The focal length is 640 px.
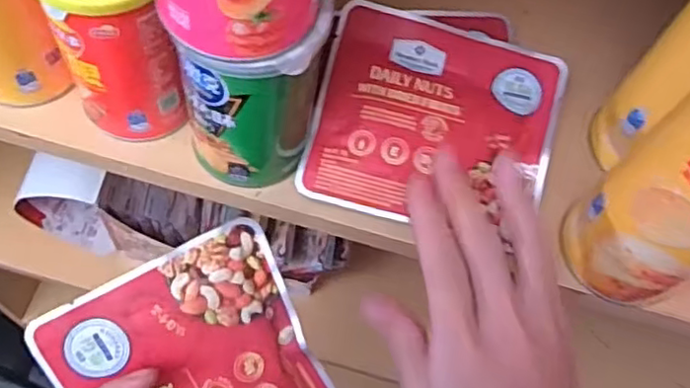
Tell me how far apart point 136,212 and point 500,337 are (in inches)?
14.97

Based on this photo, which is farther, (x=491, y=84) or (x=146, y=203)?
(x=146, y=203)

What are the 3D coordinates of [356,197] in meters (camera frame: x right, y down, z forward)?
(0.006, 0.003, 0.350)

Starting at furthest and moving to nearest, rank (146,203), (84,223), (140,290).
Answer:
(84,223) > (146,203) > (140,290)

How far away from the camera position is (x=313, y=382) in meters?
0.328

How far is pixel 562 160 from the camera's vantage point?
1.404 ft

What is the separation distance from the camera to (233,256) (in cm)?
30.4

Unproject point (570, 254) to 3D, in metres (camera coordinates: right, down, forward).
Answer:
(0.120, 0.033, 0.355)

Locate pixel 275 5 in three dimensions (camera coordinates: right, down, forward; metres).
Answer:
(-0.026, -0.068, 0.236)

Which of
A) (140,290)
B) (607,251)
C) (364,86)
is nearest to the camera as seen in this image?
(140,290)

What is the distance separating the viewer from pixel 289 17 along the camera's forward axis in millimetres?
246

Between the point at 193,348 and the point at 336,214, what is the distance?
0.111 metres

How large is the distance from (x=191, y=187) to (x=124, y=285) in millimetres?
84

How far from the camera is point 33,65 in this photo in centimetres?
34.0

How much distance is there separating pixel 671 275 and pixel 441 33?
0.580 feet

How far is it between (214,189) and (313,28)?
0.124 metres

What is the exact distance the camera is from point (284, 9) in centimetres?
24.1

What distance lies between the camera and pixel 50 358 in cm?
28.1

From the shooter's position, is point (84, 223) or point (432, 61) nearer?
point (432, 61)

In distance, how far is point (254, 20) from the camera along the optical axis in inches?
9.39

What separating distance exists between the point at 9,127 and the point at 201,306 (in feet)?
0.582

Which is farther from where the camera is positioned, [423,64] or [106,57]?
[423,64]

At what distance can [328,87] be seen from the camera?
1.199ft
